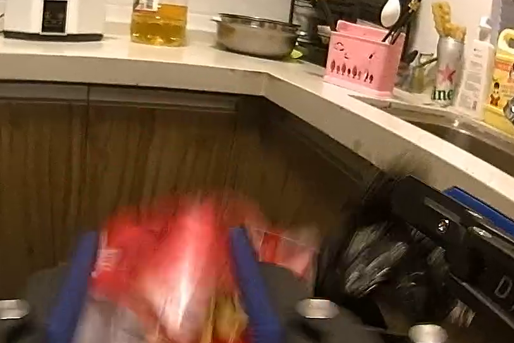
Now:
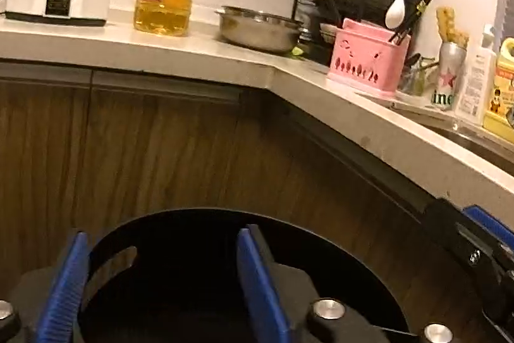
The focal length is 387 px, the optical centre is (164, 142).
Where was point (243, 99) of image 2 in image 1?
[240, 107]
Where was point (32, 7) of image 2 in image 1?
[29, 26]
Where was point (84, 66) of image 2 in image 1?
[80, 83]
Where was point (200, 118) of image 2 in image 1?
[198, 127]
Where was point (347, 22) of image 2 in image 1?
[341, 24]
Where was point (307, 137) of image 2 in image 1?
[303, 142]
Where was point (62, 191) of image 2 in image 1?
[66, 205]
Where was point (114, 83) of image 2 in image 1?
[110, 98]
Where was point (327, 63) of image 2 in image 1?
[324, 66]
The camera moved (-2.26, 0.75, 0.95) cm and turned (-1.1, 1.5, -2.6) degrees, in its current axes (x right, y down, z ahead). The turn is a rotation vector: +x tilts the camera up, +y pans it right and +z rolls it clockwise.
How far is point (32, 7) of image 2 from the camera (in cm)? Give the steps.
Match in image 1: (29, 26)
Lens distortion: too large to triangulate
Estimated depth: about 82.2 cm
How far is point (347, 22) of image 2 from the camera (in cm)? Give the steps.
Match in image 1: (341, 24)
Lens distortion: too large to triangulate
Estimated depth: about 73.6 cm
